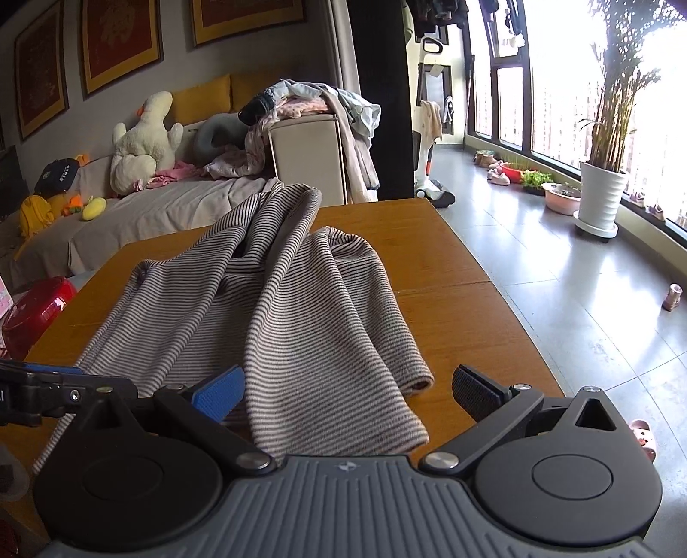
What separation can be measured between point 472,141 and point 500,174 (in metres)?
1.464

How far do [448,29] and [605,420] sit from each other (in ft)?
15.074

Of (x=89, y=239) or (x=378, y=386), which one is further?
(x=89, y=239)

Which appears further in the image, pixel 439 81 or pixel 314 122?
pixel 439 81

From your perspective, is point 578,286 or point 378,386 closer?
point 378,386

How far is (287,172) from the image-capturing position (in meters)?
1.049

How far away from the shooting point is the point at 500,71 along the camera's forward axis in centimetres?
253.1

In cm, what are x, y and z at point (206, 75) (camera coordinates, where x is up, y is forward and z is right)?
(128.6, 144.7, -84.1)

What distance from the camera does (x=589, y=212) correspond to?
142.1cm

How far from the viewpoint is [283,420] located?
7.11 inches

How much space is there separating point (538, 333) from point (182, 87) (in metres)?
2.225

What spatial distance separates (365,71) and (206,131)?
2.776 feet

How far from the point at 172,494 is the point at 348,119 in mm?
1318

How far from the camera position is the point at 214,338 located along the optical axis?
10.32 inches

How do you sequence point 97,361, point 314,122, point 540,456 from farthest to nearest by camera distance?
1. point 314,122
2. point 97,361
3. point 540,456

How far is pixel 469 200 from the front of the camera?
2.033m

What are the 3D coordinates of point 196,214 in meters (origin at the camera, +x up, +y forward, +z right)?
(0.291, 1.087, -0.569)

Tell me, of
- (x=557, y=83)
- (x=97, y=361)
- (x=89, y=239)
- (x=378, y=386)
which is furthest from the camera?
(x=557, y=83)

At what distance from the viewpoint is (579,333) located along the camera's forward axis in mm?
933

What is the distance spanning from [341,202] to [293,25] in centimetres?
125.6

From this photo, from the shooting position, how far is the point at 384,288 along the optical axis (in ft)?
0.947

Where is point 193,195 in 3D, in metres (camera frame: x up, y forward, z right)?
(0.377, 1.105, -0.598)

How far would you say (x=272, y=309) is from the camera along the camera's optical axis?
0.814 ft
